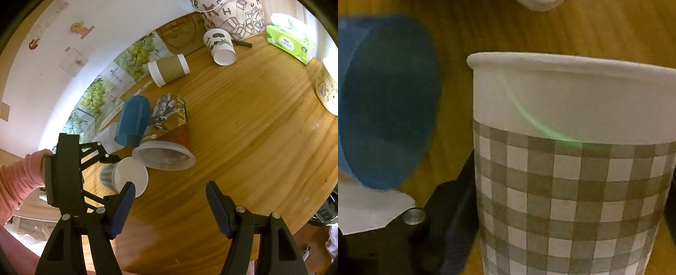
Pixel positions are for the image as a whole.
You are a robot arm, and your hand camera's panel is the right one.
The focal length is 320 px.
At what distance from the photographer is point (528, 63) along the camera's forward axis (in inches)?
2.57

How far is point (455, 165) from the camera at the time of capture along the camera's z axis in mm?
149

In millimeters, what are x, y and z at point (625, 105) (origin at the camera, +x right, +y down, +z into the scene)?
(24, -6, 63)

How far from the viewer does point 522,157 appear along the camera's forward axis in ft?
0.234

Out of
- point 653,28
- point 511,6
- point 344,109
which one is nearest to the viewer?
point 344,109

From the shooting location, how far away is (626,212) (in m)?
0.070

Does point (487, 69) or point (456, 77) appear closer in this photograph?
point (487, 69)

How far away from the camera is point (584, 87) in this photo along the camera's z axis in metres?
0.063

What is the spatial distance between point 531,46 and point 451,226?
89 mm

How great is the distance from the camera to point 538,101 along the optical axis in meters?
0.066

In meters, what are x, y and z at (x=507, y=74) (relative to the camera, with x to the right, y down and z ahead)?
(0.000, -0.014, 0.070)

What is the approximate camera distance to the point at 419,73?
13.0 centimetres

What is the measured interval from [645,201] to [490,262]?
46mm

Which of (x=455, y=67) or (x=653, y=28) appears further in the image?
(x=455, y=67)

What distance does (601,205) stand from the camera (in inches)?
2.70

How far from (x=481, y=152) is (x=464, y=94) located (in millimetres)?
69

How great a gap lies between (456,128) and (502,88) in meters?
0.081

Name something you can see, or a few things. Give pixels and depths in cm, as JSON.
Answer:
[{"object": "translucent white cup", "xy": [344, 212], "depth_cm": 17.0}, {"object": "grey-and-white checked paper cup", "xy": [575, 201], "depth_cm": 6.9}]
